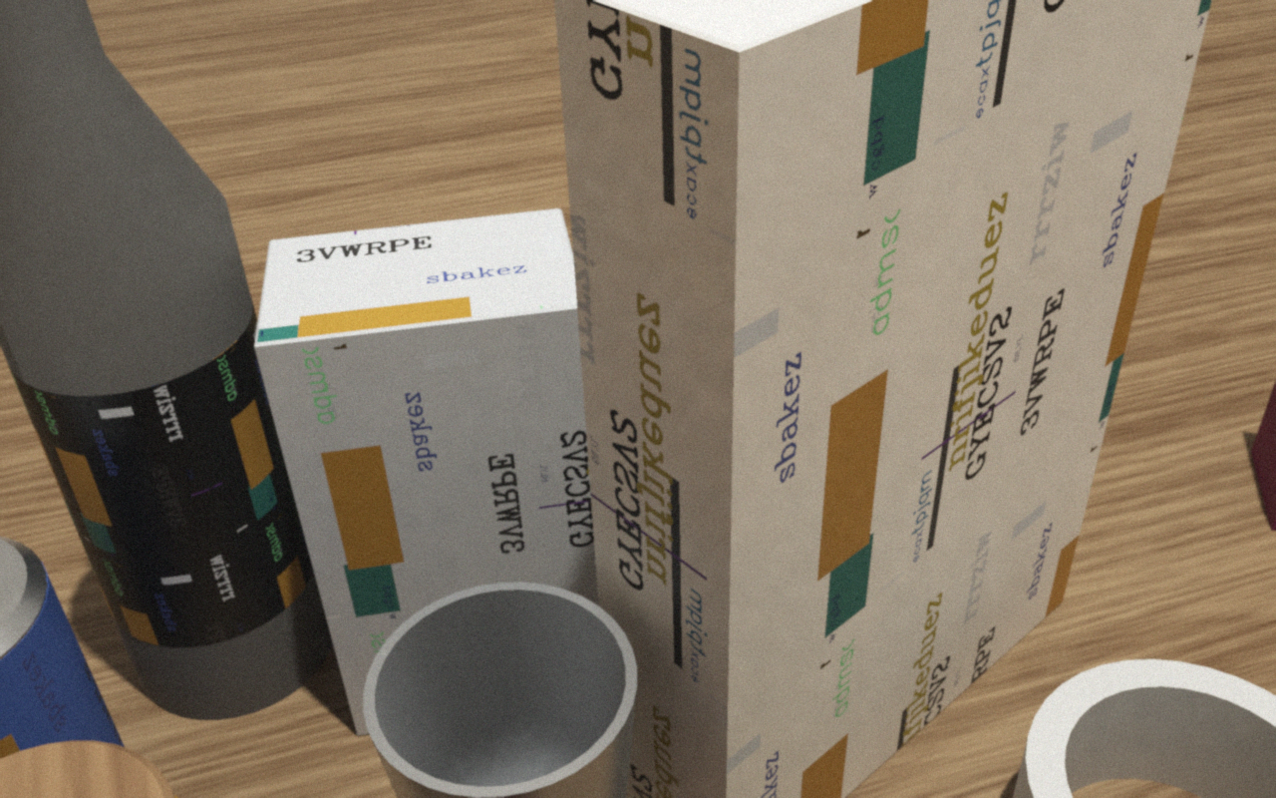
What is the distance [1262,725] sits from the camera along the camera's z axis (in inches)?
15.09

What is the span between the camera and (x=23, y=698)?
1.105 feet

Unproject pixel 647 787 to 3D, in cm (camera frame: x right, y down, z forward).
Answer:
(0.3, 12.5, 39.4)

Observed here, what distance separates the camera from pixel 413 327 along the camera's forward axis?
349 mm

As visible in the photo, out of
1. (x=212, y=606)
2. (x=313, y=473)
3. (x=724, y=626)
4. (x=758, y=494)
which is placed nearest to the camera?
(x=758, y=494)

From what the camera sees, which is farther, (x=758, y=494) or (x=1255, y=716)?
(x=1255, y=716)

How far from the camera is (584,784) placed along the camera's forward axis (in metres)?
0.307

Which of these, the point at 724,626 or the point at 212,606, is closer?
the point at 724,626

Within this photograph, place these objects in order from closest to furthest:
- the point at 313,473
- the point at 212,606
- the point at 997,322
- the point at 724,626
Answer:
the point at 724,626 < the point at 997,322 < the point at 313,473 < the point at 212,606

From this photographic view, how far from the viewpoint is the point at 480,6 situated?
1.075 meters

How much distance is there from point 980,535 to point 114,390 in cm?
27.4

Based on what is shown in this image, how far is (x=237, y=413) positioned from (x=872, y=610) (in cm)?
21.0

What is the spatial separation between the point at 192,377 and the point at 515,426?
0.328 feet

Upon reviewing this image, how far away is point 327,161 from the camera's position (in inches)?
32.87

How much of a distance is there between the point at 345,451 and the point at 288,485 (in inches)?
2.84

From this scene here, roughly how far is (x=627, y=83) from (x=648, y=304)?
0.051m

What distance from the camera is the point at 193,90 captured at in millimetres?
943

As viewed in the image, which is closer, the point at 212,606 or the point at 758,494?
the point at 758,494

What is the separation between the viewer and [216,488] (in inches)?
15.71

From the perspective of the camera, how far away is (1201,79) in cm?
89.8

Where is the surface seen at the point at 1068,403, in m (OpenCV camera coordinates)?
(0.141, 0.001, 0.401)

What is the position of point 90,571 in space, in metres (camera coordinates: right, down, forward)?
(-0.233, 0.073, 0.521)

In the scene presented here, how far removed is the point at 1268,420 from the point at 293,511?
41.4 centimetres
